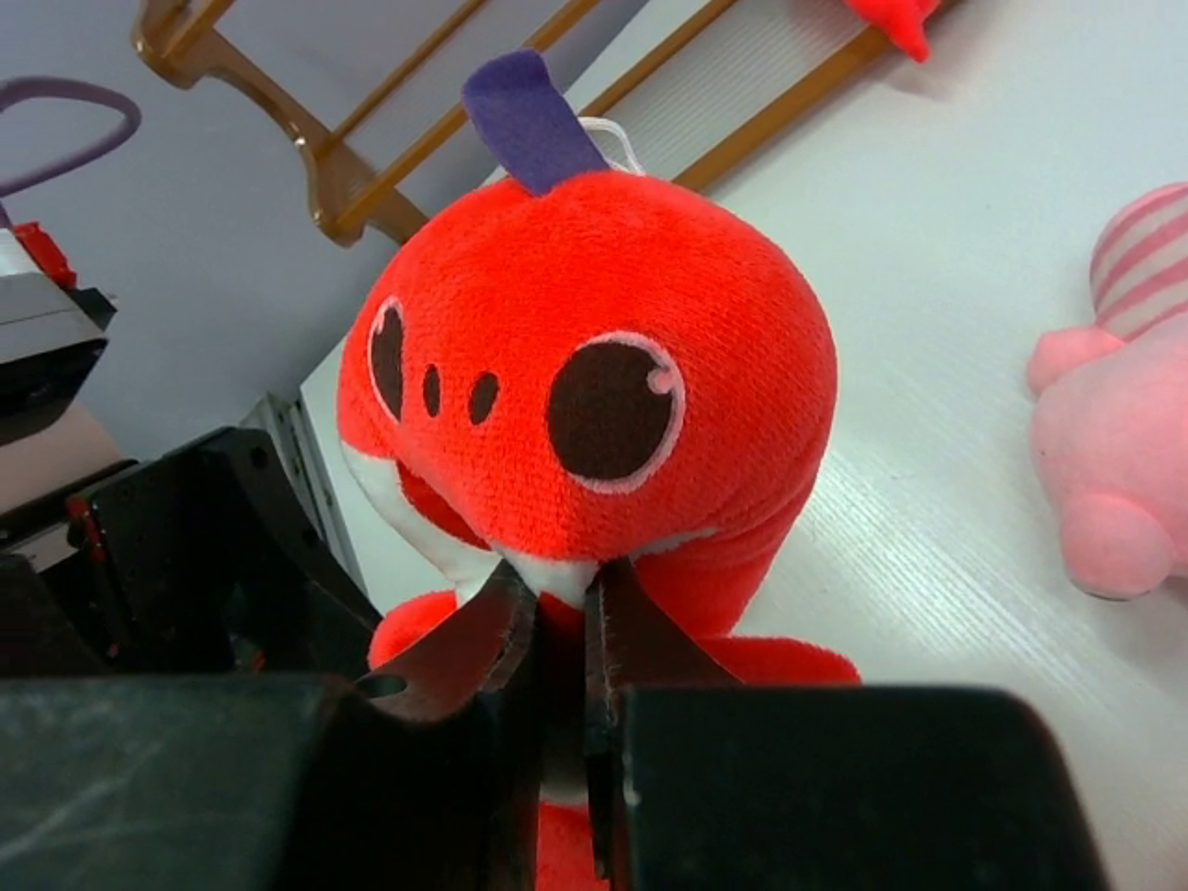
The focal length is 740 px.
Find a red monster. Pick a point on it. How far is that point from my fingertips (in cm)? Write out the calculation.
Where the fingertips would meet: pixel (571, 546), depth ~ 14.9 cm
Red monster: pixel (591, 372), depth ~ 11.0 cm
Forward = object depth - fingertip depth = 11.0 - 14.9 = -3.9 cm
Right of the fingertips ~ 0.4 cm
Down from the fingertips ~ -3.1 cm
Straight-line distance = sqrt(forward**2 + right**2 + down**2) = sqrt((-3.9)**2 + 0.4**2 + (-3.1)**2) = 5.0 cm
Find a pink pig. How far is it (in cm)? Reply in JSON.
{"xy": [1107, 379], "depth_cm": 27.9}
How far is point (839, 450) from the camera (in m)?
0.41
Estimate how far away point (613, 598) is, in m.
0.10
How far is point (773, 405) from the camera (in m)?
0.12
